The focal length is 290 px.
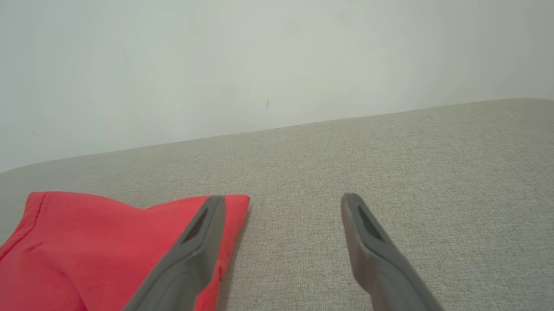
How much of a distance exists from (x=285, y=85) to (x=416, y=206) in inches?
16.79

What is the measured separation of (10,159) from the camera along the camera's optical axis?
77.6 centimetres

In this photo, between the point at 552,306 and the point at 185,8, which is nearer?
the point at 552,306

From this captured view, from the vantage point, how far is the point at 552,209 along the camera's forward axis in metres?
0.20

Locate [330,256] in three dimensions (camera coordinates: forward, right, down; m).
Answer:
(0.203, 0.039, 0.073)

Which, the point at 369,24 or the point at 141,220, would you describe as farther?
the point at 369,24

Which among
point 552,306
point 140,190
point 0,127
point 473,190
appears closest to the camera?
point 552,306

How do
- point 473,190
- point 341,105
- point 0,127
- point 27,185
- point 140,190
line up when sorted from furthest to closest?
point 0,127 → point 341,105 → point 27,185 → point 140,190 → point 473,190

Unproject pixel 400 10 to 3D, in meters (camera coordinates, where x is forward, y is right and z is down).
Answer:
(0.528, 0.216, -0.251)

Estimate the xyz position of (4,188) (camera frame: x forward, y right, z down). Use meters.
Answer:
(0.438, -0.404, 0.048)

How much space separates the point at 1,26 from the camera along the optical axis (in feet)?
2.10

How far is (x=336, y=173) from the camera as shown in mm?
298

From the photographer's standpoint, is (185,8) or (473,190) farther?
(185,8)

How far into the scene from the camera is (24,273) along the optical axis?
19.5 cm

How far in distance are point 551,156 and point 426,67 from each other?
336mm

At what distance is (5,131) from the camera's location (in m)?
0.74

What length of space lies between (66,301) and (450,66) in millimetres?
644

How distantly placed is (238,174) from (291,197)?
84 mm

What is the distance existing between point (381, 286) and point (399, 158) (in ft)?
0.84

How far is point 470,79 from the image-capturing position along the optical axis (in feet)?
1.81

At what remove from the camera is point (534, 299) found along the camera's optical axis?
0.487 feet

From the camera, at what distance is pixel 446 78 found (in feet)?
1.82

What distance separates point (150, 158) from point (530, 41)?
673mm
